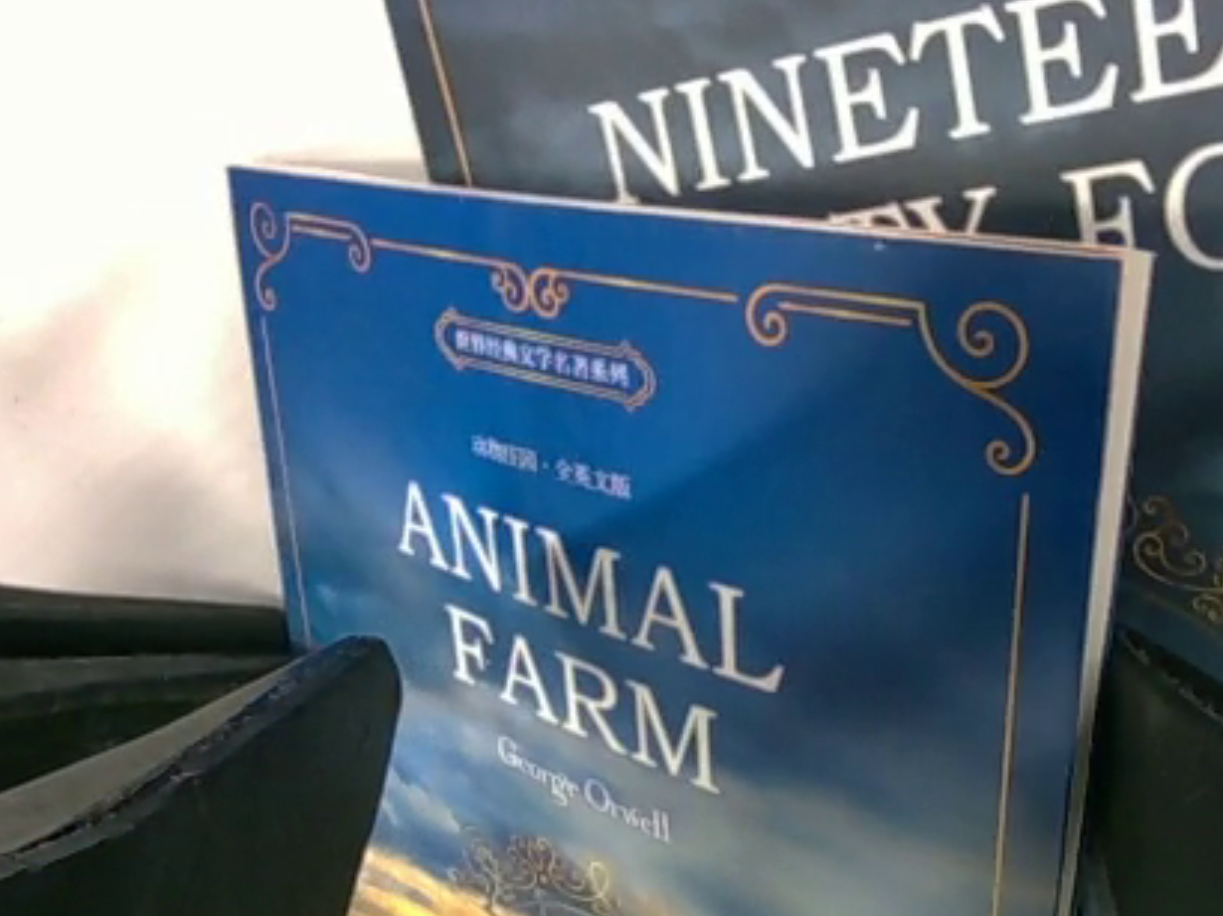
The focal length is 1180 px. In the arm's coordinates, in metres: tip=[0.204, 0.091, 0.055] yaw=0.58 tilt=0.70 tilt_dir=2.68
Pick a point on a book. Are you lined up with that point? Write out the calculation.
Book: pixel (717, 517)
Spot straight below the gripper: (751, 643)
Gap right in the image ≈ -0.004 m
Gap up in the image ≈ 0.017 m
Image right, in the arm's axes = (cos(yaw), sin(yaw)) = (cos(0.58), sin(0.58)) = (0.836, 0.548)
Image up, in the arm's axes = (-sin(yaw), cos(yaw)) = (-0.548, 0.836)
Move = gap right × image right + gap up × image up = -0.004 × (0.836, 0.548) + 0.017 × (-0.548, 0.836) = (-0.013, 0.012) m
Goal = tip + move = (0.204, 0.091) + (-0.013, 0.012) = (0.191, 0.103) m
Distance to move = √((-0.013)² + 0.012²) = 0.018 m
Lined up (within 0.02 m)? 0.018 < 0.02, so yes
